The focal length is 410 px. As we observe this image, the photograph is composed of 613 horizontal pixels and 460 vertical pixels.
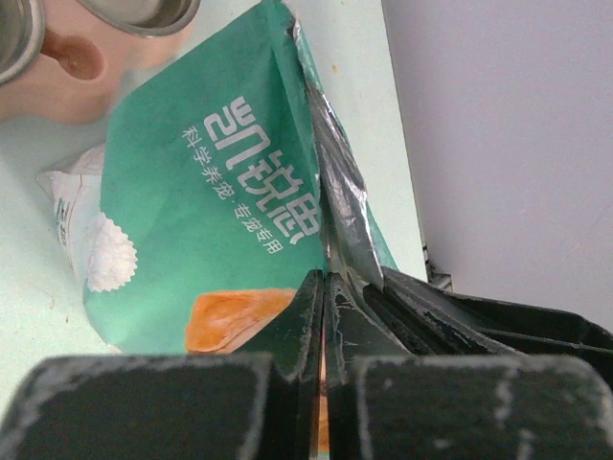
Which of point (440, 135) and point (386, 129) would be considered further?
point (440, 135)

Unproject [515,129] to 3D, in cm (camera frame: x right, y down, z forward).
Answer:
(35.2, -16.8, 67.1)

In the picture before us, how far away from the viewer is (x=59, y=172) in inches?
14.02

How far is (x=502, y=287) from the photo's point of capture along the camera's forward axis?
77.3 centimetres

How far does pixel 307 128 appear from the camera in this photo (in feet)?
0.399

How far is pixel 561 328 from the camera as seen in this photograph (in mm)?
137

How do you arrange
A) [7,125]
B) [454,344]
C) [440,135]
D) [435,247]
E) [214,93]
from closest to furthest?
[454,344]
[214,93]
[7,125]
[440,135]
[435,247]

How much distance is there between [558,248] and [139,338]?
0.700 meters

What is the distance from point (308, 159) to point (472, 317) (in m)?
0.076

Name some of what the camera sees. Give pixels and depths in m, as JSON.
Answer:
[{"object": "pink stand", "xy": [55, 96], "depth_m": 0.334}]

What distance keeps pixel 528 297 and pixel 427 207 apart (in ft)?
0.840

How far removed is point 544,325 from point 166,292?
0.494 ft

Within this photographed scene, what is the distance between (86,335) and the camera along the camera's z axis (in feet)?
1.253

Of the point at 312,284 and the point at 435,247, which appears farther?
the point at 435,247

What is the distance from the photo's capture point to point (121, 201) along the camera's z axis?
167 millimetres

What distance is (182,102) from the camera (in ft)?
0.463

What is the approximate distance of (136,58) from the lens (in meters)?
0.386

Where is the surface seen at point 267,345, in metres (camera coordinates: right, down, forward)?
(-0.008, 0.023, 0.083)
